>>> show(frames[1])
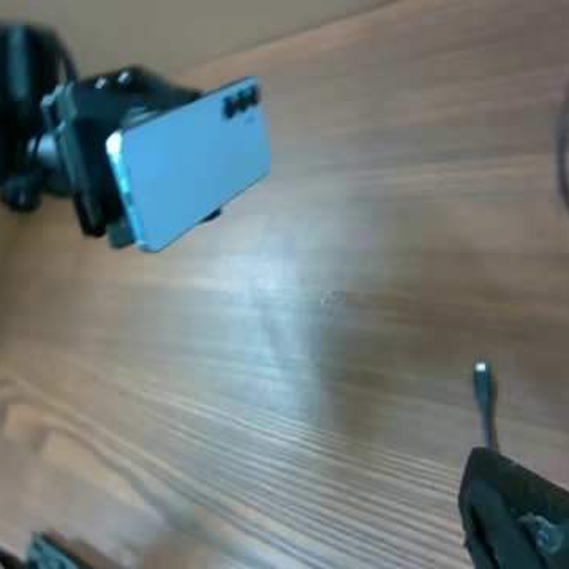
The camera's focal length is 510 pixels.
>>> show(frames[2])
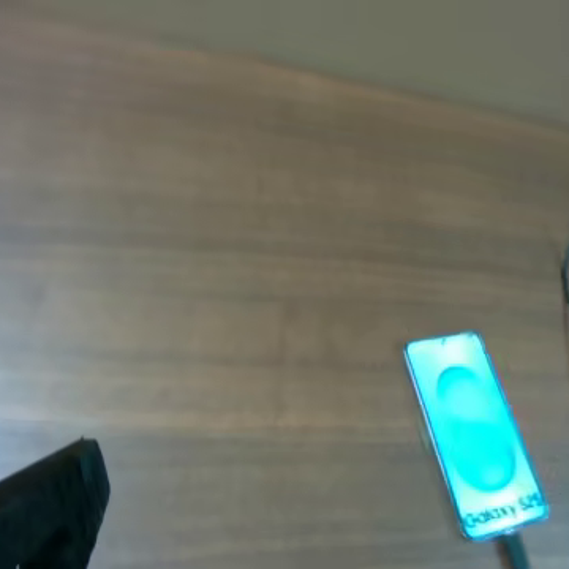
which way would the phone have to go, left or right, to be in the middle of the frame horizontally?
Left
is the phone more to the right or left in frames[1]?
Left
